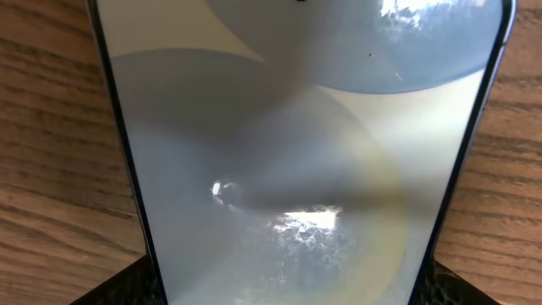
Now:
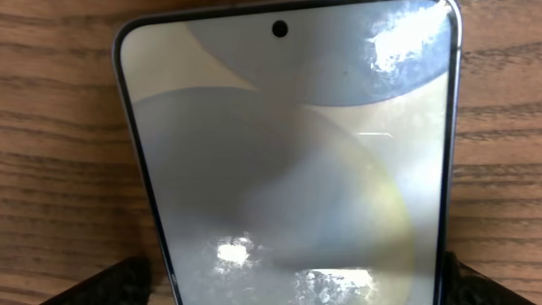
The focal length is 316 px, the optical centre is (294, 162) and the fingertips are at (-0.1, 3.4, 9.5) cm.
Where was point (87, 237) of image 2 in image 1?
[90, 158]
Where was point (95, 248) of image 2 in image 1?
[98, 171]
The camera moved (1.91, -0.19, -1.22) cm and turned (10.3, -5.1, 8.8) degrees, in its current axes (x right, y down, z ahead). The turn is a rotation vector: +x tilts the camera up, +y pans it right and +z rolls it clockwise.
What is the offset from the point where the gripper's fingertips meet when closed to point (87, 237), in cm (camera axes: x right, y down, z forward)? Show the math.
In image 1: (90, 158)
Lens distortion: small
Without the rotation = (90, 158) rotated by (-10.3, 5.1, -8.8) degrees = (130, 242)
Parallax in x = 130 - 87 = 43 px
Pixels from centre = 130 - 294 = -164 px
Depth = (focal length · move right - pixels from centre · move ahead) / parallax = (316 · 1.91 - (-164) · (-1.22)) / 43 = (603.56 - 200.08) / 43 = 403.48 / 43 = 9.4 cm
Right of the camera = (x - centre x) · depth / focal length = (87 - 294) · 9.4 / 316 = -6.2 cm
Down from the camera = (y - centre y) · depth / focal length = (237 - 162) · 9.4 / 316 = 2.2 cm
Offset = (right, down, depth) - fingertips = (-6.2, 2.2, 9.4) - (-0.1, 3.4, 9.5) = (-6.1, -1.2, -0.1) cm
Is that point where the fingertips would close? no
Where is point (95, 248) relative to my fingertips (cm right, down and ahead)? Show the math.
In image 1: (98, 171)
Lens distortion: small
Without the rotation = (98, 171) rotated by (-10.3, 5.1, -8.8) degrees = (138, 254)
Parallax in x = 138 - 95 = 43 px
Pixels from centre = 138 - 294 = -156 px
Depth = (focal length · move right - pixels from centre · move ahead) / parallax = (316 · 1.91 - (-156) · (-1.22)) / 43 = (603.56 - 190.32) / 43 = 413.24 / 43 = 9.6 cm
Right of the camera ≈ -6.2 cm
Down from the camera ≈ 2.7 cm
Offset = (right, down, depth) - fingertips = (-6.2, 2.7, 9.6) - (-0.1, 3.4, 9.5) = (-6.1, -0.7, 0.1) cm
Is that point where the fingertips would close? no
